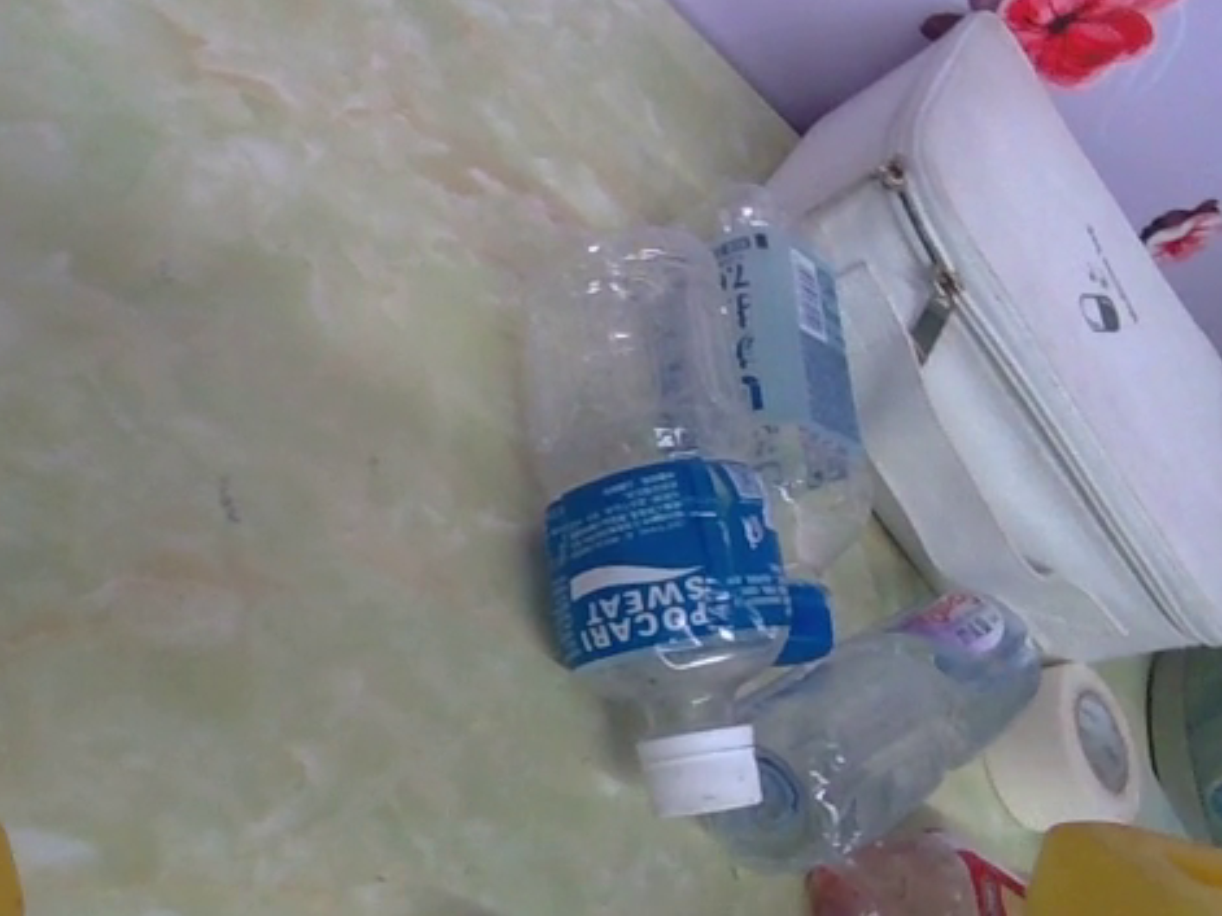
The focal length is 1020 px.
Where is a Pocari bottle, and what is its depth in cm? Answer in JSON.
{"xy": [668, 569], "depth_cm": 25.9}
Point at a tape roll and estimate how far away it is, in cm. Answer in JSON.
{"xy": [1065, 764], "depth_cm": 40.3}
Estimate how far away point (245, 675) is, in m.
0.234
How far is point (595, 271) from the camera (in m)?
0.288
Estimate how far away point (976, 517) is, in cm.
38.3
